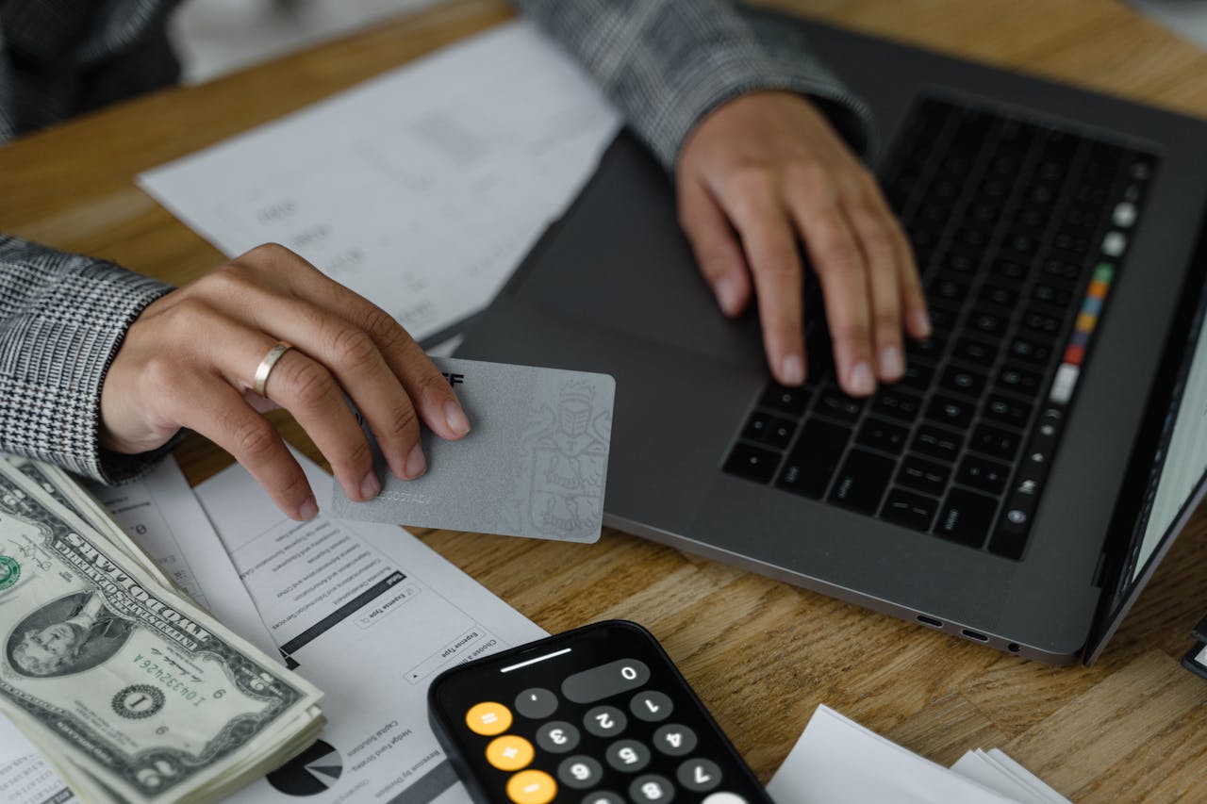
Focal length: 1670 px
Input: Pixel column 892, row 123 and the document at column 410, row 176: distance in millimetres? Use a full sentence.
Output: A straight line from pixel column 892, row 123 to the document at column 410, row 176 would be 218 mm long.
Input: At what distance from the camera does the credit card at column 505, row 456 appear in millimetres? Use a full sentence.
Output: The distance from the camera to the credit card at column 505, row 456 is 546 mm.
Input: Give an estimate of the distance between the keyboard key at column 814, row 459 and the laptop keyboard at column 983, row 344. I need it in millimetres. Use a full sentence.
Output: Between the keyboard key at column 814, row 459 and the laptop keyboard at column 983, row 344, the distance is 99 mm.
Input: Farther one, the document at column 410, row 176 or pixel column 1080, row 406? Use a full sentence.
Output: Ranking the document at column 410, row 176 and pixel column 1080, row 406 by depth, the farther comes out as the document at column 410, row 176.
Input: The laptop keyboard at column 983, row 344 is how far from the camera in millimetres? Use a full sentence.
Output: Relative to the camera, the laptop keyboard at column 983, row 344 sits at a depth of 641 mm.
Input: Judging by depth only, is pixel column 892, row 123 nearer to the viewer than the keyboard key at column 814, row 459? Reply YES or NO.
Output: NO
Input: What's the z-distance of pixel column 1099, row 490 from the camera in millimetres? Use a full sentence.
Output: Pixel column 1099, row 490 has a depth from the camera of 583 mm.
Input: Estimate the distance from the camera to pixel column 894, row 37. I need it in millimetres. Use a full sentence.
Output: From the viewpoint of this photo, pixel column 894, row 37 is 813 mm away.
